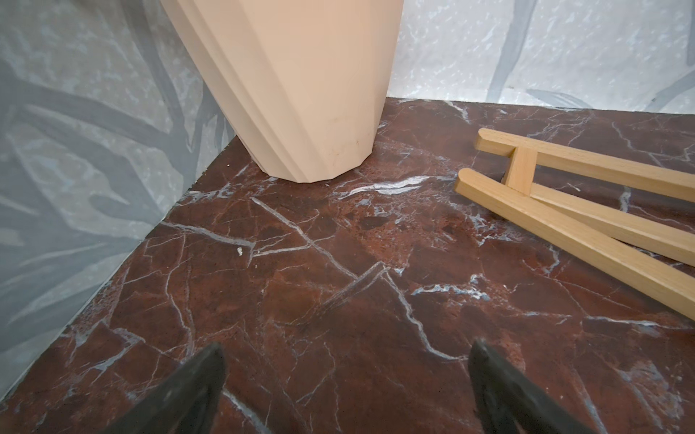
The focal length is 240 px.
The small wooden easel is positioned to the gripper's right.
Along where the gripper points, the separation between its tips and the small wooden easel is 9.3 centimetres.
